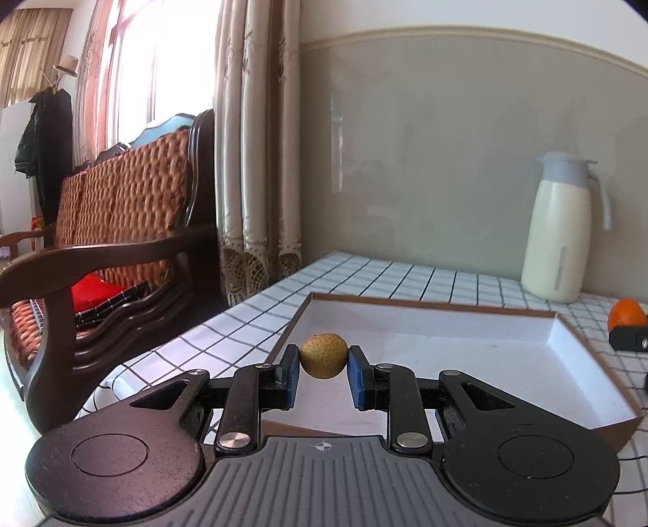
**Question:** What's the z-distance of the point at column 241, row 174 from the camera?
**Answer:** 0.631 m.

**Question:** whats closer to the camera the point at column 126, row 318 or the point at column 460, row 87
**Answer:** The point at column 460, row 87.

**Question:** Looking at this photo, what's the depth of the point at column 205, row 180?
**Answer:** 0.712 m.

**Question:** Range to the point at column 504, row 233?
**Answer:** 0.548 m.

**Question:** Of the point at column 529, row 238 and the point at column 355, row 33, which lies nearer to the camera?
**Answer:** The point at column 529, row 238.

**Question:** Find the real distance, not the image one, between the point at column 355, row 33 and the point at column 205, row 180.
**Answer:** 0.538 m.

